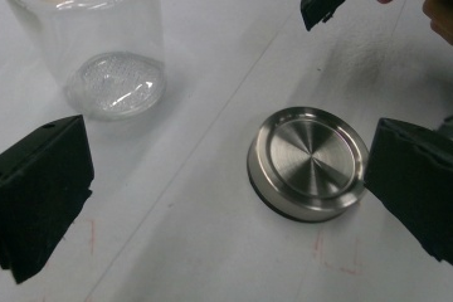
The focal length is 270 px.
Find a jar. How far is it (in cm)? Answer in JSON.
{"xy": [102, 57], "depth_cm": 21.4}
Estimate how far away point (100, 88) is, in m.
0.199
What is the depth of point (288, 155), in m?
0.161
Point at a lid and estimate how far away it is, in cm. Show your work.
Pixel: (306, 162)
Edge pixels: (299, 220), (313, 107)
Size in pixels = sqrt((313 - 299)**2 + (220 - 107)**2) = 114 px
Actual size ~ 7.3 cm
Distance = focal length * actual size / size in pixels = 270 * 7.3 / 114 = 17.3 cm
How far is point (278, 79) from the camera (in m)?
0.217
